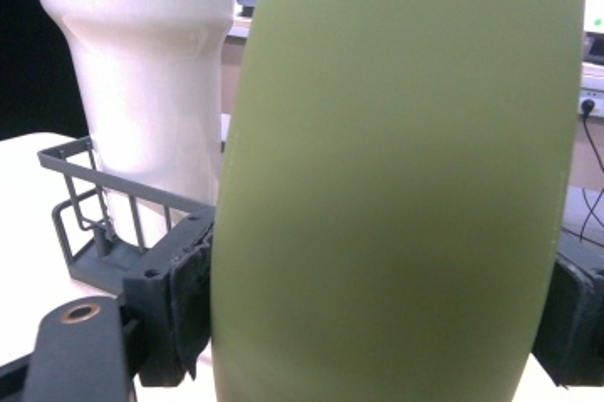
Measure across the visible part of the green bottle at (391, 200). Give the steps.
Actual size ≈ 5.4 cm
Edges: (220, 200), (562, 200)
Size in pixels = 562 − 220 = 342 px
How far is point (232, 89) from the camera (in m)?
1.701
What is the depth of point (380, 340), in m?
0.057
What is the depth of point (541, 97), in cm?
5.0
